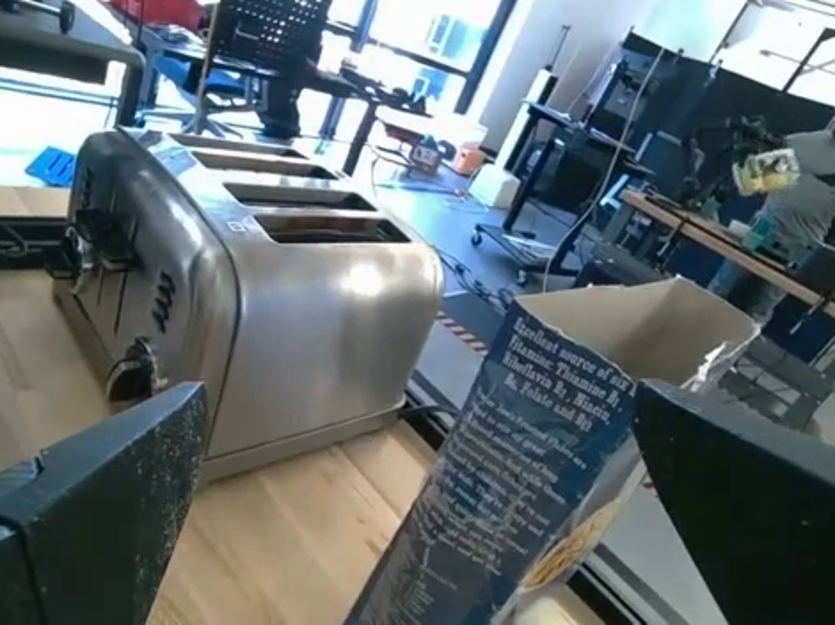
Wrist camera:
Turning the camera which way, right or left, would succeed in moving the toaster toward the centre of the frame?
Left.
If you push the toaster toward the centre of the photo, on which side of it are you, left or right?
Left.
